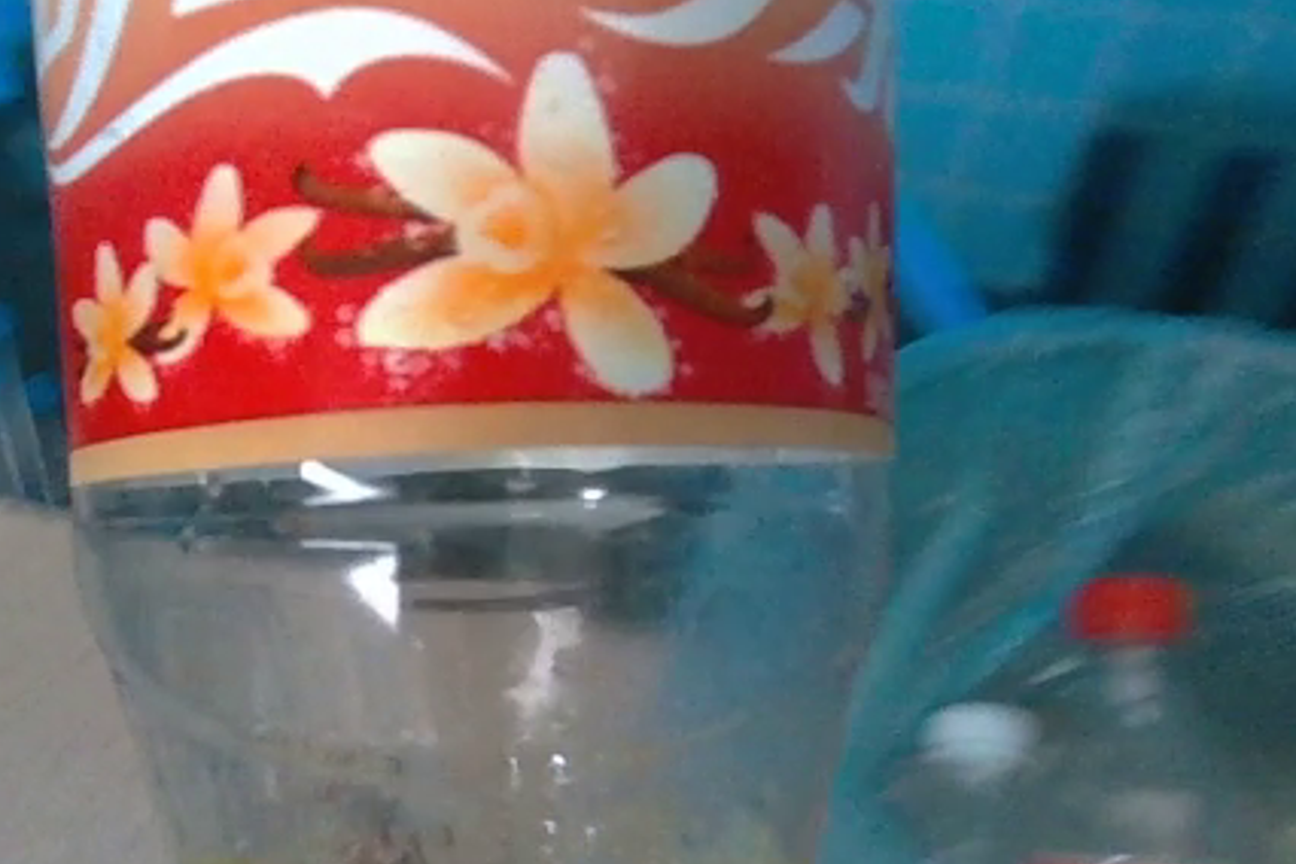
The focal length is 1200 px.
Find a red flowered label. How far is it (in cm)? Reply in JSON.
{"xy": [463, 80], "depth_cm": 6.6}
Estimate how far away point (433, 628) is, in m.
0.067
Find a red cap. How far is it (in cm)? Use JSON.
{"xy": [1127, 606], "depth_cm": 37.2}
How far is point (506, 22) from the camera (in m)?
0.065
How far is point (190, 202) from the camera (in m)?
0.069
